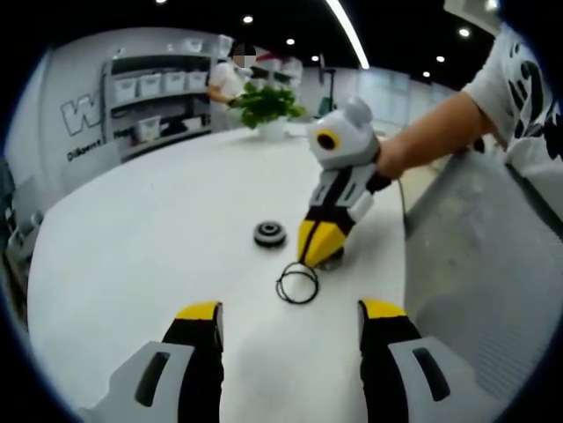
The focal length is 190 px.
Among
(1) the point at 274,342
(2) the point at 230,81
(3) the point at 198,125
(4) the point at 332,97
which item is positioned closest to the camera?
(1) the point at 274,342

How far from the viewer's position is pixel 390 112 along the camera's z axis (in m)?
3.869

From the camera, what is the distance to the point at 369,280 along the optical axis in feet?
0.647

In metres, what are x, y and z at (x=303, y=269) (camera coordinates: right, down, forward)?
(0.020, 0.061, 0.213)

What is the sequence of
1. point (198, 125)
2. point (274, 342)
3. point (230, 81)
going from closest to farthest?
point (274, 342), point (230, 81), point (198, 125)

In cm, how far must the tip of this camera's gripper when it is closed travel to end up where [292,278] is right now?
8.6

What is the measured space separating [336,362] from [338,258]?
118 mm

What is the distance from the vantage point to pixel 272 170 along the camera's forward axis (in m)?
0.496

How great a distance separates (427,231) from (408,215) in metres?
0.064

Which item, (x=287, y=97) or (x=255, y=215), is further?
(x=287, y=97)

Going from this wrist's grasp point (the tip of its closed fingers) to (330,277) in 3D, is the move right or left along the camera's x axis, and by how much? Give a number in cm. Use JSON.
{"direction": "right", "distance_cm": 4.7}

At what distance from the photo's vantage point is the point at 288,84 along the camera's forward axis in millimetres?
3745

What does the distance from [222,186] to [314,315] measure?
1.119ft

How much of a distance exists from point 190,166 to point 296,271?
529mm

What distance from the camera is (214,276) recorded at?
0.644 feet

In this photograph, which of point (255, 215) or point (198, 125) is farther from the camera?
point (198, 125)

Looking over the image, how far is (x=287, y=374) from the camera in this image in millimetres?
111

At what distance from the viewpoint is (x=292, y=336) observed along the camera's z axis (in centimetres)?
14.3

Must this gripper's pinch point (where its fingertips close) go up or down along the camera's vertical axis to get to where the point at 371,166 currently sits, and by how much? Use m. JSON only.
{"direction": "up", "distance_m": 0.116}

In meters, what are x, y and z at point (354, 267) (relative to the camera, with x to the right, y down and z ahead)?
(0.083, 0.062, 0.215)

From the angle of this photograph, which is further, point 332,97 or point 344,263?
point 332,97

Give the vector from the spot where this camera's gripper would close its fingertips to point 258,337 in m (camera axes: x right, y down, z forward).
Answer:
(-0.029, 0.049, 0.024)

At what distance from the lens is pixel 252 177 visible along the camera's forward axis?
44.9 centimetres

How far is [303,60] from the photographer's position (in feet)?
13.406

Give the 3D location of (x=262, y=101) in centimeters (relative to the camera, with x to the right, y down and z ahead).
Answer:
(-11.2, -53.1, 74.1)

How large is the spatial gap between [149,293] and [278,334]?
0.155 meters

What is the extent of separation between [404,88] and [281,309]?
223.64 inches
